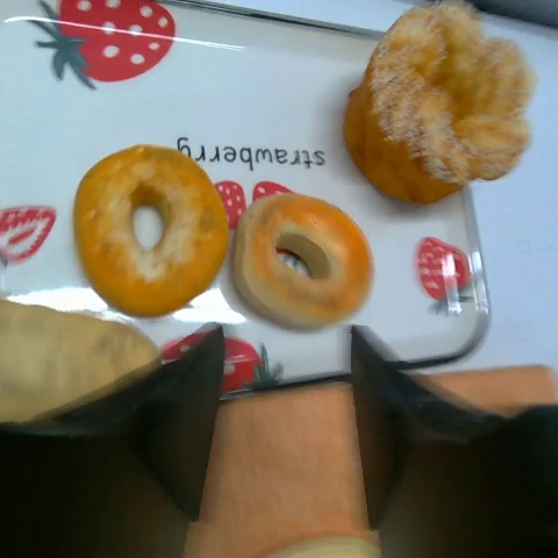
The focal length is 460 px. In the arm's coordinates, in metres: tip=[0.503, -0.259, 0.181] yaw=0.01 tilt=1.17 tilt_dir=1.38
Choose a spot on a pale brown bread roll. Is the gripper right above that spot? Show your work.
Pale brown bread roll: pixel (28, 360)
Going straight down, the gripper lands at: (194, 363)
Gap right in the image ≈ -0.086 m
Gap up in the image ≈ -0.004 m
Image right, in the arm's axes = (cos(yaw), sin(yaw)) = (cos(0.01), sin(0.01)) = (1.000, 0.010)
Image up, in the arm's axes = (-sin(yaw), cos(yaw)) = (-0.010, 1.000)
Move = gap right · image right + gap up · image up = -0.086 · (1.000, 0.010) + (-0.004) · (-0.010, 1.000) = (-0.086, -0.005) m
New position = tip + move = (0.503, -0.259) + (-0.086, -0.005) = (0.417, -0.264) m
Distance to move = √((-0.086)² + (-0.005)²) = 0.086 m
Lined up (within 0.02 m)? 0.086 ≥ 0.02, so no
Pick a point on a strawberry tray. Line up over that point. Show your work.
Strawberry tray: pixel (277, 70)
Going straight down, the gripper lands at: (194, 363)
Gap right in the image ≈ 0.045 m
Gap up in the image ≈ 0.215 m
Image right, in the arm's axes = (cos(yaw), sin(yaw)) = (cos(0.01), sin(0.01)) = (1.000, 0.010)
Image up, in the arm's axes = (-sin(yaw), cos(yaw)) = (-0.010, 1.000)
Move = gap right · image right + gap up · image up = 0.045 · (1.000, 0.010) + 0.215 · (-0.010, 1.000) = (0.043, 0.215) m
New position = tip + move = (0.503, -0.259) + (0.043, 0.215) = (0.546, -0.044) m
Distance to move = √(0.043² + 0.215²) = 0.219 m
Already lined up (within 0.02 m)? 0.219 ≥ 0.02, so no
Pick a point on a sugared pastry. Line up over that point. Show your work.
Sugared pastry: pixel (440, 99)
Going straight down, the gripper lands at: (194, 363)
Gap right in the image ≈ 0.128 m
Gap up in the image ≈ 0.165 m
Image right, in the arm's axes = (cos(yaw), sin(yaw)) = (cos(0.01), sin(0.01)) = (1.000, 0.010)
Image up, in the arm's axes = (-sin(yaw), cos(yaw)) = (-0.010, 1.000)
Move = gap right · image right + gap up · image up = 0.128 · (1.000, 0.010) + 0.165 · (-0.010, 1.000) = (0.126, 0.166) m
New position = tip + move = (0.503, -0.259) + (0.126, 0.166) = (0.629, -0.093) m
Distance to move = √(0.126² + 0.166²) = 0.208 m
Already lined up (within 0.02 m)? 0.208 ≥ 0.02, so no
